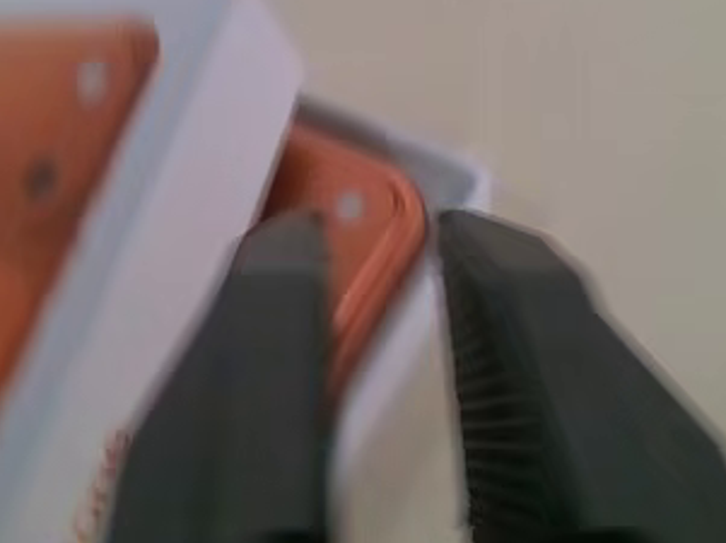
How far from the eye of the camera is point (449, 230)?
0.091 meters

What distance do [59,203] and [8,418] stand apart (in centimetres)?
3.4

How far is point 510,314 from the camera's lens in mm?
76

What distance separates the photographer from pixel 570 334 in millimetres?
74

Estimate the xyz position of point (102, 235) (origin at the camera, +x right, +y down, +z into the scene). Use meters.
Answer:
(-0.038, -0.005, 0.137)

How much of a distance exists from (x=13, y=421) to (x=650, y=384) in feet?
0.293

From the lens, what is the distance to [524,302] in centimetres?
7.6

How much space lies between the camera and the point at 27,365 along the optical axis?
0.430 feet

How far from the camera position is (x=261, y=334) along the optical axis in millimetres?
71

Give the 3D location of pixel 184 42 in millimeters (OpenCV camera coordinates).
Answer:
(-29, -37, 150)

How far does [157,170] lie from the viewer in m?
0.138

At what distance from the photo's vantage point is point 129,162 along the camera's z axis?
14.2cm

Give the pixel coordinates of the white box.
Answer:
[442,179]
